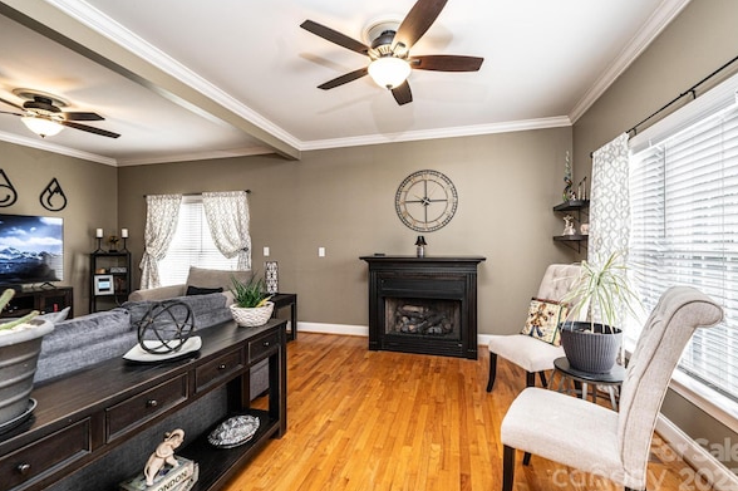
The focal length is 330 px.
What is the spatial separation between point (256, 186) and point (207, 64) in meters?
2.35

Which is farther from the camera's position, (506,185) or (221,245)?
(221,245)

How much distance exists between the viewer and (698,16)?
1793 millimetres

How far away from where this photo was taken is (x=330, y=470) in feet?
6.06

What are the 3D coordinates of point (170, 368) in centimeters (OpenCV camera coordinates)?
(-80, 50, 136)

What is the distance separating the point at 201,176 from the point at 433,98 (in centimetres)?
379

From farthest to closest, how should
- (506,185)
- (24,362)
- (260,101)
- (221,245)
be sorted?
(221,245)
(506,185)
(260,101)
(24,362)

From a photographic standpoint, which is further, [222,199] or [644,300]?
[222,199]

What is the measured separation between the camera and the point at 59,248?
4.67 metres

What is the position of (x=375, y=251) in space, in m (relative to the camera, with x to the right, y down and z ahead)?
(0.10, 0.08, 4.42)

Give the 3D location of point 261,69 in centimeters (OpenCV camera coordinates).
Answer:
(-88, -145, 277)

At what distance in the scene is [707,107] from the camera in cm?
170

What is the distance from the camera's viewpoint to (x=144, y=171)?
551 centimetres

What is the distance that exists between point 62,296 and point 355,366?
13.9 ft

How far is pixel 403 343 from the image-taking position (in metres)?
3.86

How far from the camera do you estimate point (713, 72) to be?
166cm

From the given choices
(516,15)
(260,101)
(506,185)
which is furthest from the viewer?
(506,185)

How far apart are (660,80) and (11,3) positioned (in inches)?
147

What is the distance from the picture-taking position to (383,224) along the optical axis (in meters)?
4.40

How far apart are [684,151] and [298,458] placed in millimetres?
2939

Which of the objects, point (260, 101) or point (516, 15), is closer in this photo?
point (516, 15)

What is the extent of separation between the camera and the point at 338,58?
2.59 metres

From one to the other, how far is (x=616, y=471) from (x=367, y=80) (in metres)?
3.04
